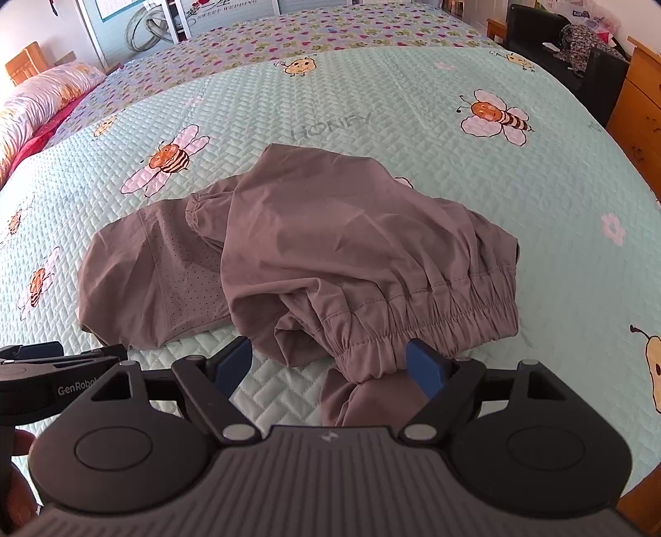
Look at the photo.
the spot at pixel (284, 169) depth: 26 cm
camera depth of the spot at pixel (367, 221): 20 cm
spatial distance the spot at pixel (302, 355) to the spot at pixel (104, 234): 30 cm
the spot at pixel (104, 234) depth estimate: 32 cm
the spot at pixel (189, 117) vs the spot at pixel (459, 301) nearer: The spot at pixel (459, 301)
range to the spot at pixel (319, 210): 23 cm
